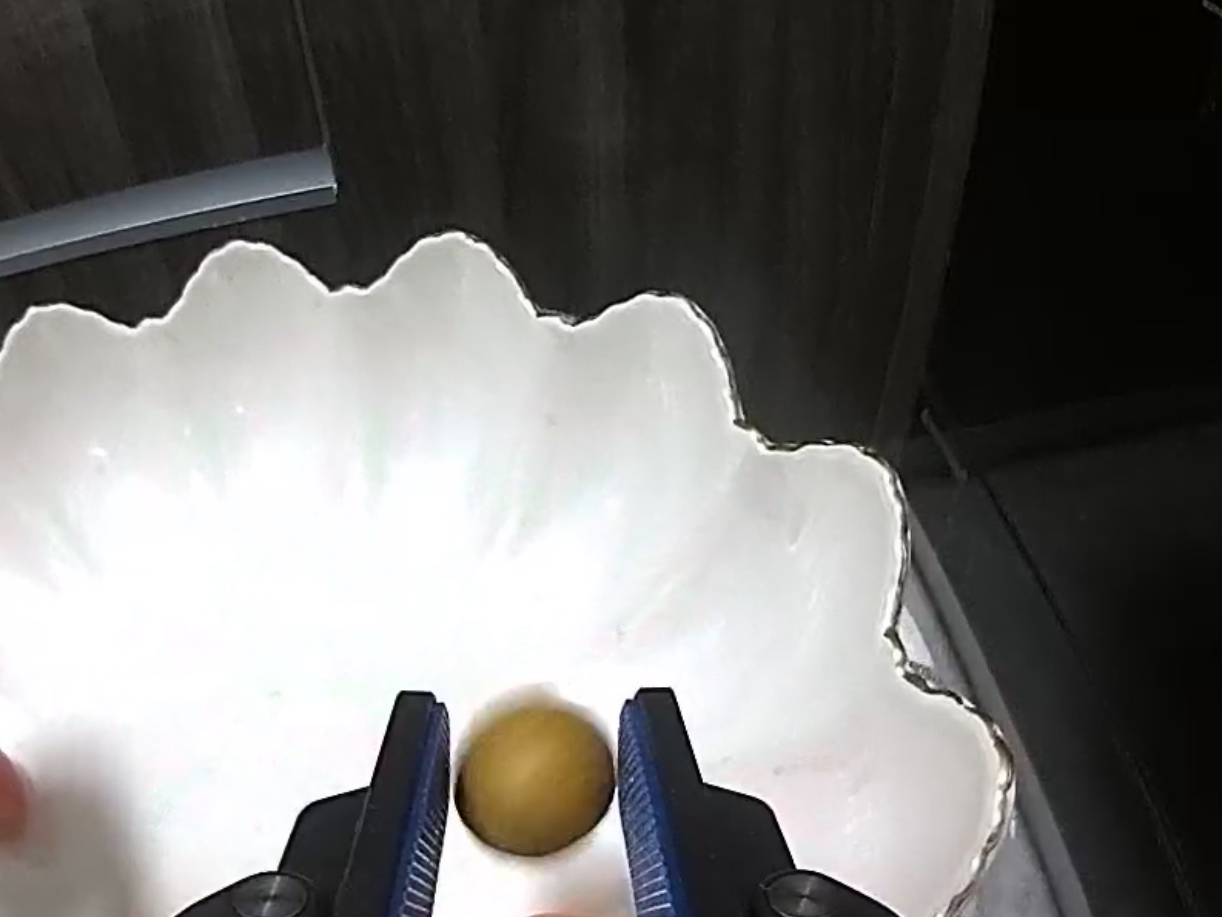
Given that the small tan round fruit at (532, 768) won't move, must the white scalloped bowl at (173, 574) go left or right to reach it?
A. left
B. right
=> B. right
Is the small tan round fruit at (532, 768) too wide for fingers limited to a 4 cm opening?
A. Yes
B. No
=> B. No
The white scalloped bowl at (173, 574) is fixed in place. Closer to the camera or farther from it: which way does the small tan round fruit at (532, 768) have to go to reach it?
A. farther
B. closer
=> A. farther
